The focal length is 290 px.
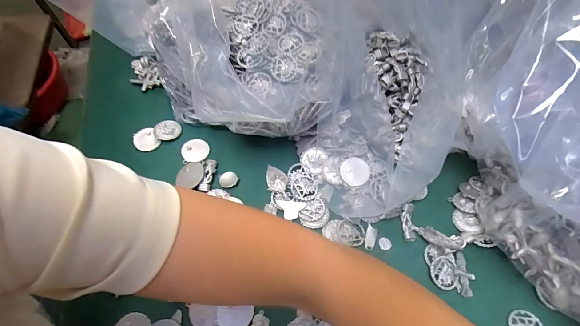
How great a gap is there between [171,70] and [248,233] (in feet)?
0.944

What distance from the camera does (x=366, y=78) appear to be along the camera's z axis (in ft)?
1.300

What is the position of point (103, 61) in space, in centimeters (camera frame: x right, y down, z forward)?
(-31.1, -17.0, 48.8)

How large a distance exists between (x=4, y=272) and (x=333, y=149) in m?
0.329

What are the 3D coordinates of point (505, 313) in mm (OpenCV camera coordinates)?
(229, 160, 311)

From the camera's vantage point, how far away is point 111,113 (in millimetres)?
539

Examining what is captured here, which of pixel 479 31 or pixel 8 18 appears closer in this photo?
pixel 479 31

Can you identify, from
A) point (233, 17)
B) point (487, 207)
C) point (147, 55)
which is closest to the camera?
point (487, 207)

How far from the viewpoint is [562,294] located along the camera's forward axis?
305 millimetres

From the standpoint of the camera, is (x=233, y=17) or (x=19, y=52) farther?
(x=19, y=52)

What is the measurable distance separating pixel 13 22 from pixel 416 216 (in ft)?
5.671

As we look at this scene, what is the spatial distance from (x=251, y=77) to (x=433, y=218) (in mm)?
288

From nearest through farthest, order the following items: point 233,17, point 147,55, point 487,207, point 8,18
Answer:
point 487,207 → point 233,17 → point 147,55 → point 8,18

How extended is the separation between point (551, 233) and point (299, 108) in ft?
1.033

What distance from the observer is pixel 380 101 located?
0.398 meters

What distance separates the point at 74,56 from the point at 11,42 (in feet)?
0.789

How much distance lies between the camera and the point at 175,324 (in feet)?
0.963

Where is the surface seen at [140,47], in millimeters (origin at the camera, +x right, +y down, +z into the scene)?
(-245, -189, 480)

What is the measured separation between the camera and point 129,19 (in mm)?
488

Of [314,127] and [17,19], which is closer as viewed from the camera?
[314,127]

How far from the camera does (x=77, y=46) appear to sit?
1.525 metres

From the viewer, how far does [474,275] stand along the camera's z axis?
0.330 m

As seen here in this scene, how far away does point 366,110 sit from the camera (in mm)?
396
